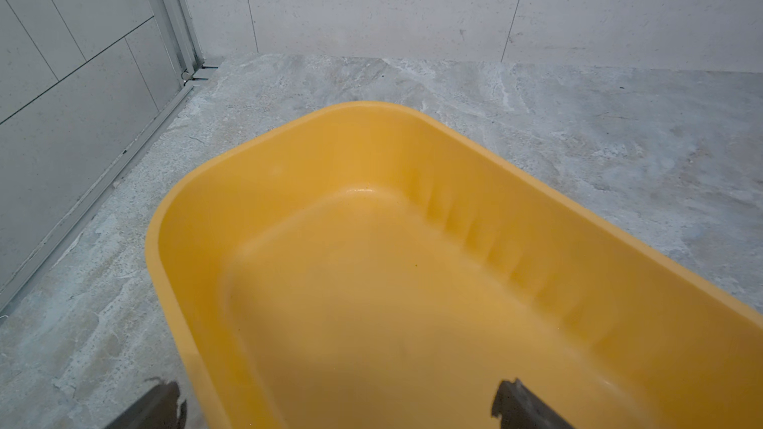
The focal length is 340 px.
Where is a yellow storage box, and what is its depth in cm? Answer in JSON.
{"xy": [445, 159], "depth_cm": 19.8}
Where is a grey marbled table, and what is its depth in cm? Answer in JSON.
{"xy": [604, 137], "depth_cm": 27.6}
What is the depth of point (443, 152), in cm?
19.8
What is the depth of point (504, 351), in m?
0.169
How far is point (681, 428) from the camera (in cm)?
13.5
